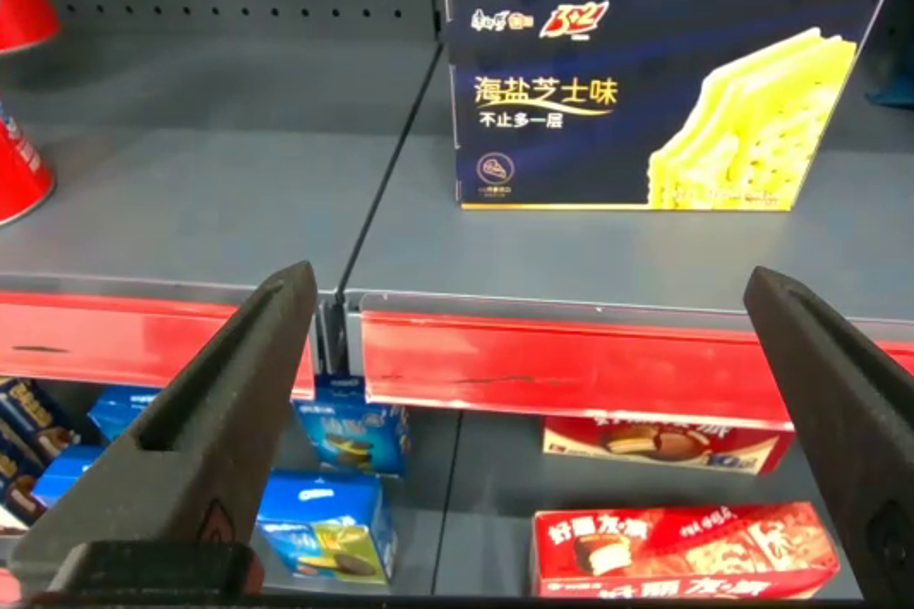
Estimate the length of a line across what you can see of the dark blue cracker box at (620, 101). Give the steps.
Actual size ≈ 16.2 cm
Endpoints: (455, 101), (835, 101)
Apparent size = 835 − 455 = 380 px
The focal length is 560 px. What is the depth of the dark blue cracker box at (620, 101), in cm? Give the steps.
Depth = focal length × actual size / apparent size = 560 × 16.2 / 380 = 23.9 cm
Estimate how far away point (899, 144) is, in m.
0.325
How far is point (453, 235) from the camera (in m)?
0.263
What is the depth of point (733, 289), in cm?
23.6
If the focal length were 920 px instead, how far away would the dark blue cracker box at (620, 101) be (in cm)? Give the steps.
Depth = focal length × actual size / apparent size = 920 × 16.2 / 380 = 39.2 cm
